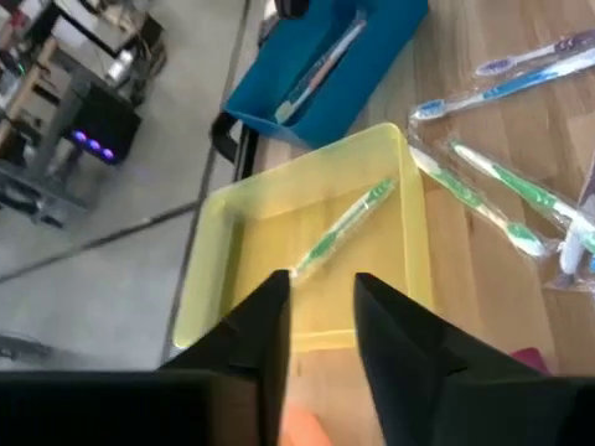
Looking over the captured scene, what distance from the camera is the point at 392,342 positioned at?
0.074 meters

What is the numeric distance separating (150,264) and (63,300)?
1.077 meters

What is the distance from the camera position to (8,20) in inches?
132.54

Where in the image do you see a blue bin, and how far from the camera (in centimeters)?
[314, 74], 58.8 centimeters

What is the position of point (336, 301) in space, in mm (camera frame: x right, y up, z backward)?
(39, -78, -400)

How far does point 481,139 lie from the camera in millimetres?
385

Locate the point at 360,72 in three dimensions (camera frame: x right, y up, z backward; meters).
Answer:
(0.075, 0.182, -0.485)

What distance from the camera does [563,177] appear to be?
12.66 inches

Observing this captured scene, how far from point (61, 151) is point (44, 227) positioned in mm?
929

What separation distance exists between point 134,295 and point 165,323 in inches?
17.80

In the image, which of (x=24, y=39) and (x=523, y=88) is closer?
(x=523, y=88)

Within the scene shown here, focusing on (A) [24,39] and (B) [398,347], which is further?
(A) [24,39]

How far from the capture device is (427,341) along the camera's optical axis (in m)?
0.068

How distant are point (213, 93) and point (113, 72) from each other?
1833 mm

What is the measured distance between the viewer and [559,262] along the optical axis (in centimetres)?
29.1

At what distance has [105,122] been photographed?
3.400 m

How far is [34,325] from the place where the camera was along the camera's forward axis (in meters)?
3.113

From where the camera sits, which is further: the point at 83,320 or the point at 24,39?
the point at 24,39
